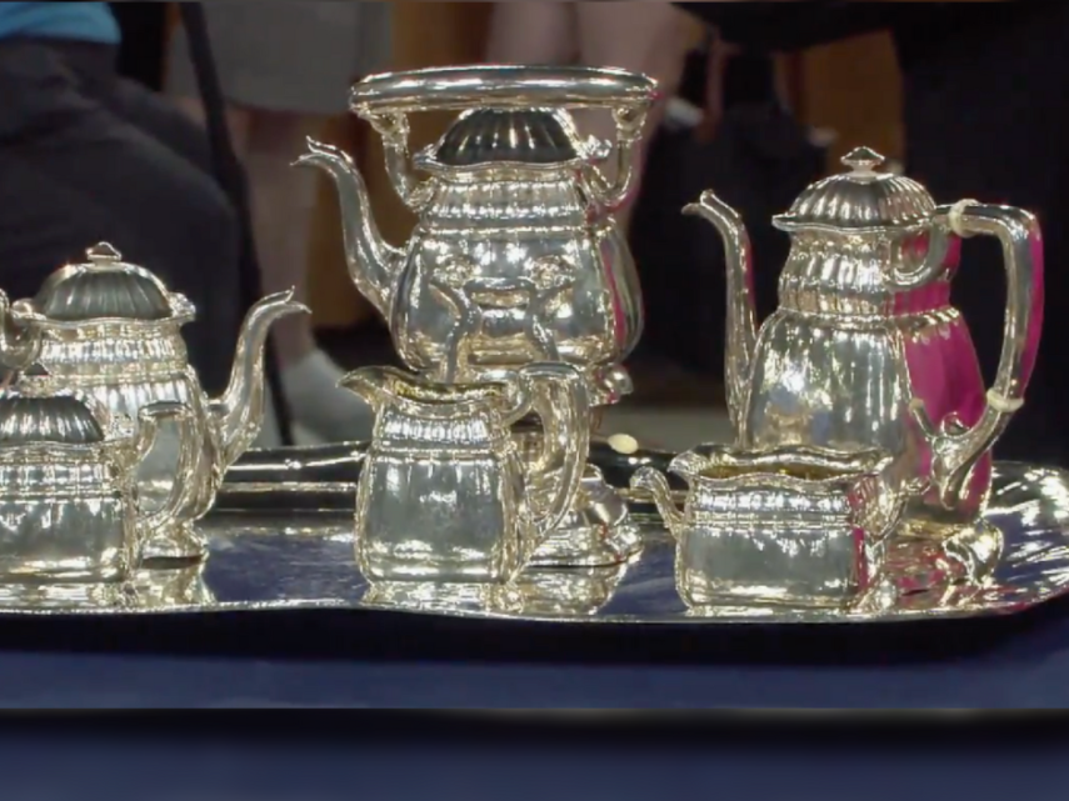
the domed lid at (859,199) camera range: 1.70 m.
distance camera to the silver sugar bowl: 1.63 m.
the point at (184,547) depth from viewpoint: 1.80 m.
